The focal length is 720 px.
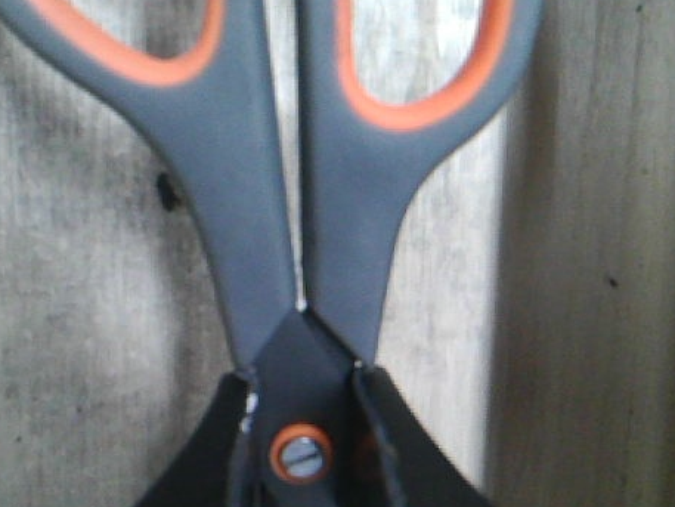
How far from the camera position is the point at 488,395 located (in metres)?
0.204

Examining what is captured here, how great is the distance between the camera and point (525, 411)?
213 mm

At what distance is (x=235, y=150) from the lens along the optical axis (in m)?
0.097

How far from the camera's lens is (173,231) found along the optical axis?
6.22 inches

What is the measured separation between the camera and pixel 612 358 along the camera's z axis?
22.8cm

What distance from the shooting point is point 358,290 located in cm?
10.4

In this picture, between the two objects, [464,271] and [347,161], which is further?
[464,271]

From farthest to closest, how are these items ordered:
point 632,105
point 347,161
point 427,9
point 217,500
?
point 632,105 > point 427,9 > point 347,161 > point 217,500

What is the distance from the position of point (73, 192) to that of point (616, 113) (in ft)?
0.500

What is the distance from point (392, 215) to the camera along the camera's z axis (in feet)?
0.340

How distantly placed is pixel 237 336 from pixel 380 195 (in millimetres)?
29

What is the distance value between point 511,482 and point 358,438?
13.5cm

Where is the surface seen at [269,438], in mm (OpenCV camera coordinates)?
(-10, 27, 105)

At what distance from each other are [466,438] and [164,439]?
8.3cm

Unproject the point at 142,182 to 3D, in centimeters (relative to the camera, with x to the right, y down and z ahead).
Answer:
(-4.2, -1.5, 15.3)

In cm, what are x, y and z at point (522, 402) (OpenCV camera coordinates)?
(5.2, 4.2, 21.1)

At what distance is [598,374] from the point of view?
22.6 cm

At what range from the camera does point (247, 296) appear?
102 mm

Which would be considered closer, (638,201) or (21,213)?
(21,213)

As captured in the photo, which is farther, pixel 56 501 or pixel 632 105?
pixel 632 105

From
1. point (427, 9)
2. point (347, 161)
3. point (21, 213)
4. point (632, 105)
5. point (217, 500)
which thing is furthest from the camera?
point (632, 105)

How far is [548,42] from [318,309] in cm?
12.8
